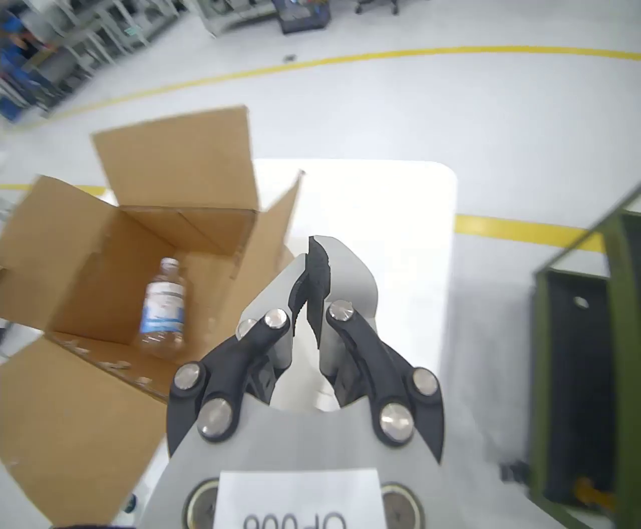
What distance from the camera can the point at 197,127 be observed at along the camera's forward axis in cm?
28.7

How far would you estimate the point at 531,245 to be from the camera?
925mm

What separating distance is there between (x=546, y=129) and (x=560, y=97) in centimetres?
32.1

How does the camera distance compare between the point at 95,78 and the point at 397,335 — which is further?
the point at 95,78

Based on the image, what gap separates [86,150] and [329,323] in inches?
137.11

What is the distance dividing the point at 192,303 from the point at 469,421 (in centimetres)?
90.8

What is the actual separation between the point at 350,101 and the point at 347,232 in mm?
1586

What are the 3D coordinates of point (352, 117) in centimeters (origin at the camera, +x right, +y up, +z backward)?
(26.2, 92.3, -155.8)

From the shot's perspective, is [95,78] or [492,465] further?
[95,78]

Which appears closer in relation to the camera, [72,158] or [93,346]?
[93,346]

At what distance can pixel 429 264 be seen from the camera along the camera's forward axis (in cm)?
38.3

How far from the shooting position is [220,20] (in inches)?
108.07

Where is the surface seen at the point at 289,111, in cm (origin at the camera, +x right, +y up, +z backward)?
(-17.1, 107.9, -175.1)

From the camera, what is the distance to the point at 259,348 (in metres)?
0.08

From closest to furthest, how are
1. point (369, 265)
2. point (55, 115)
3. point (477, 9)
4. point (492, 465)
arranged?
point (369, 265) → point (492, 465) → point (477, 9) → point (55, 115)

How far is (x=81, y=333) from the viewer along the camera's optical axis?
1.252ft

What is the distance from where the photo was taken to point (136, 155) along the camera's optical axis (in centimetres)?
34.0

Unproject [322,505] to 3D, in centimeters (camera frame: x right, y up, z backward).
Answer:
(0.2, -4.9, -4.4)

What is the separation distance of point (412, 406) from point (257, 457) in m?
0.04

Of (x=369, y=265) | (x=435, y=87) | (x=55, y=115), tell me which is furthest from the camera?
(x=55, y=115)

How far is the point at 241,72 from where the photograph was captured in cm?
223.6

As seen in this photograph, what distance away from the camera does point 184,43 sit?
10.209 ft

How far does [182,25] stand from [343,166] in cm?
519.7
